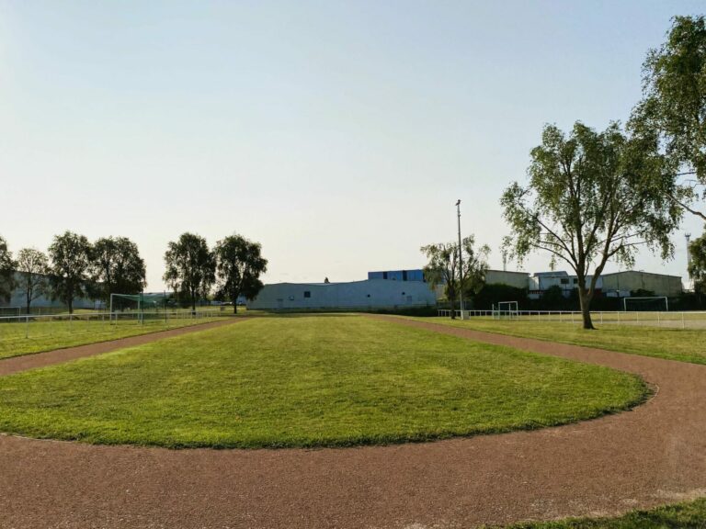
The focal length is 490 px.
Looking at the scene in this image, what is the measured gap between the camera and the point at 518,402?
9.10m

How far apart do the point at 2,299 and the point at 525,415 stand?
79.5 meters

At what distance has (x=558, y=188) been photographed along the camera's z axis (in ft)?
100

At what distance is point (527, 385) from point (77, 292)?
78256 millimetres

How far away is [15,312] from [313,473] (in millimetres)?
61354

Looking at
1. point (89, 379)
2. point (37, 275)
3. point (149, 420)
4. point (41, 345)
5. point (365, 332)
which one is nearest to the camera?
point (149, 420)

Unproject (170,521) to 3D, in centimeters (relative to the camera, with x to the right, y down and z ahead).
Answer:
(-164, 231, 443)

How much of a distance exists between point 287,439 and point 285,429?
0.54 m

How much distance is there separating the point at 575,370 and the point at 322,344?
10.7m

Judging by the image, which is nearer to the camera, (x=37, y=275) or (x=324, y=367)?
(x=324, y=367)

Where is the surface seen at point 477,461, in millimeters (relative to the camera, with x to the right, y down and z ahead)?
(1509, 2389, 5977)

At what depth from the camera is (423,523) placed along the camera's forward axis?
14.3 feet

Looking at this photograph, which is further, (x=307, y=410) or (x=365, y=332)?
(x=365, y=332)

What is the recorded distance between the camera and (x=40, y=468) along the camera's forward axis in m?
5.88

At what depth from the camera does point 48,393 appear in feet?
34.0

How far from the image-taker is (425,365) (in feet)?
46.9

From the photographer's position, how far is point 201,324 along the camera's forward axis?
1688 inches

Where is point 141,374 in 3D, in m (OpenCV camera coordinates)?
(-5.53, 2.87, 12.88)

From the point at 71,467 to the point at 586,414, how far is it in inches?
299

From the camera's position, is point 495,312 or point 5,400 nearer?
point 5,400

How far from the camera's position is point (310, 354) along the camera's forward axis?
1734 centimetres

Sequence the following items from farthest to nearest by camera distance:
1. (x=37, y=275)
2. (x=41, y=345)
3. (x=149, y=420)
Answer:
1. (x=37, y=275)
2. (x=41, y=345)
3. (x=149, y=420)

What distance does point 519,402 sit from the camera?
9.09 m
